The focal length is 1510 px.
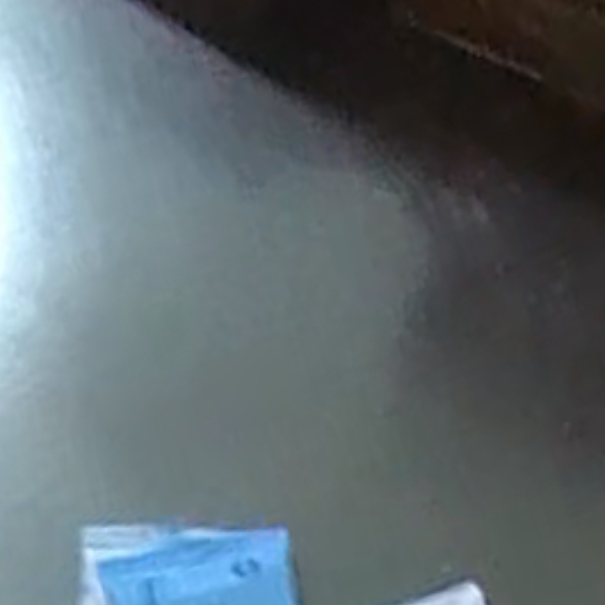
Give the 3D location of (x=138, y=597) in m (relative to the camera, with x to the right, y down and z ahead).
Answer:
(-0.074, 0.133, 0.676)

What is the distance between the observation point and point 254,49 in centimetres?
88.9

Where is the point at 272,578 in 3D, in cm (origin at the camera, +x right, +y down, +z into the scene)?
(-1.3, 12.5, 67.8)

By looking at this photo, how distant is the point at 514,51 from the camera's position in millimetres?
842

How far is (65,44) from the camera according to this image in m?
0.909

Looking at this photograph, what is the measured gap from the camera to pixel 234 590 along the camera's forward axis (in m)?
0.673

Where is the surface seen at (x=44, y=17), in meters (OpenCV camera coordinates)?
(-0.158, -0.175, 0.923)

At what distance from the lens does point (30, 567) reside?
735 millimetres

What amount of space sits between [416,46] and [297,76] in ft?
0.242

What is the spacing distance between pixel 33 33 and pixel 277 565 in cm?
39.7

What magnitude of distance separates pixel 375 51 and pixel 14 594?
36.1cm

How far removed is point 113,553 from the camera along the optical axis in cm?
70.4

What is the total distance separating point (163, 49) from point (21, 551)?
1.054 feet

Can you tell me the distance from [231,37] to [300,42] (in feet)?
0.145

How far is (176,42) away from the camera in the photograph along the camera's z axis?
2.952 ft

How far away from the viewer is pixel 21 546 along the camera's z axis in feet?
2.412

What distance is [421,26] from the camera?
0.842m

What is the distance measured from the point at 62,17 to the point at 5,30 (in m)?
0.036
